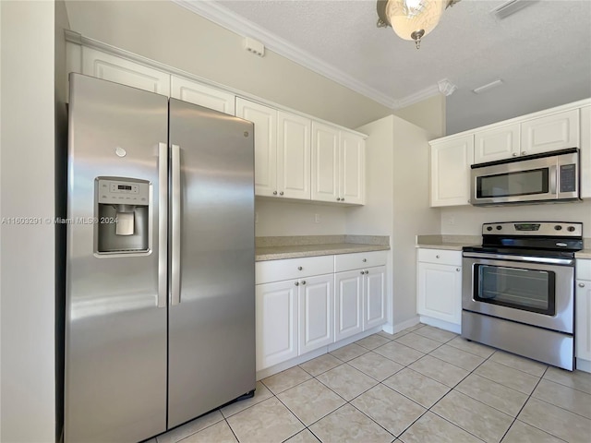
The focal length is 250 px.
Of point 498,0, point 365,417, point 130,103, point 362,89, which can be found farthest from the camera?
point 362,89

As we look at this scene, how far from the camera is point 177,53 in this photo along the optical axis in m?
2.03

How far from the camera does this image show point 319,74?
294 centimetres

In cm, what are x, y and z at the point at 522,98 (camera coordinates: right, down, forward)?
(316, -172, 349)

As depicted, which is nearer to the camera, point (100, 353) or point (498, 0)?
point (100, 353)

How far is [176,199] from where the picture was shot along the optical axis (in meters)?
1.33

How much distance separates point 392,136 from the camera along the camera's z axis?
2.65 metres

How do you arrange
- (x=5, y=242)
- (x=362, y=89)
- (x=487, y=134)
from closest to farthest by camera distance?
(x=5, y=242), (x=487, y=134), (x=362, y=89)

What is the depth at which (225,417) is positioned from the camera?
4.91 ft

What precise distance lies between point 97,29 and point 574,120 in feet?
12.6

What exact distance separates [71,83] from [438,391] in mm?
2754

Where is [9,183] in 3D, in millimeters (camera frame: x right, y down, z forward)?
(-1188, -159, 1042)

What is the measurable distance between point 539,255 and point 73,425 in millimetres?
3240

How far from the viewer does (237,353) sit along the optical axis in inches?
61.4

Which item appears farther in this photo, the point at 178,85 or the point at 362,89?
the point at 362,89

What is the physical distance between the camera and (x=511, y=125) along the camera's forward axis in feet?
8.30

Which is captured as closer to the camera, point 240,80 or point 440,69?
point 240,80

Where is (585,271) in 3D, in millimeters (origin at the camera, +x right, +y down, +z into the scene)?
(2238, 388, 1932)

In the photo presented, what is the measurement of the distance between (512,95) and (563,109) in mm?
1521

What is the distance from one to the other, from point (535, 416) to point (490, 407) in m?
0.22

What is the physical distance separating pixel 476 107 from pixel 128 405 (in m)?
5.15

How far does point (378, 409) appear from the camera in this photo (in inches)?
61.6

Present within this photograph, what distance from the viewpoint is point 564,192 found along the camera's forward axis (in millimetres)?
2178
